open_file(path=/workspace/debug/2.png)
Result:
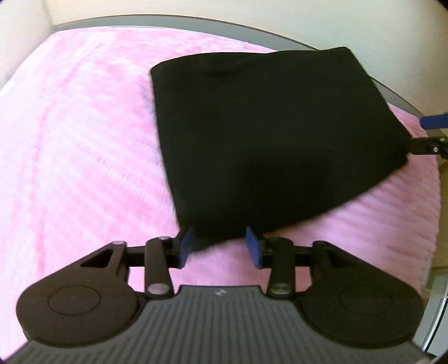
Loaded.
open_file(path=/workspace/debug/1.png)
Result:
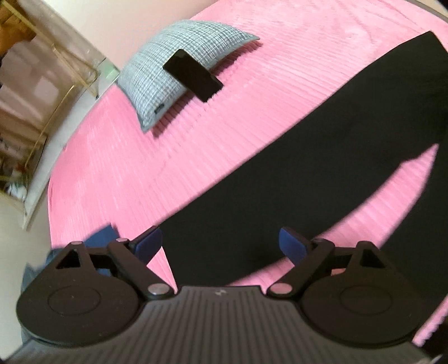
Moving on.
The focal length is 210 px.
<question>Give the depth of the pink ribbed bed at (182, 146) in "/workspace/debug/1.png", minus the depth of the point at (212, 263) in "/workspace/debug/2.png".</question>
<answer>29.4 centimeters</answer>
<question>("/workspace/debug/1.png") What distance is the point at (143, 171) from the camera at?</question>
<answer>about 55.0 centimeters</answer>
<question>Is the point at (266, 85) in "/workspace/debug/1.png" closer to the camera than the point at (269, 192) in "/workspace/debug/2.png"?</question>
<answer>nope</answer>
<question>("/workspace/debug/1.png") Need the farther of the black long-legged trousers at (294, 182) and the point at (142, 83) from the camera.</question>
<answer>the point at (142, 83)</answer>
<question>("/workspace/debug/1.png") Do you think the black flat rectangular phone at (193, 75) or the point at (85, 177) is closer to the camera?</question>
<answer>the black flat rectangular phone at (193, 75)</answer>
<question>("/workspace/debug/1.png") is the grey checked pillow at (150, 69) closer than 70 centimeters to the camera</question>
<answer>yep</answer>
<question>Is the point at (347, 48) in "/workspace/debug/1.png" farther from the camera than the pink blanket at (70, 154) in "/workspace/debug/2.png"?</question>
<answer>yep</answer>
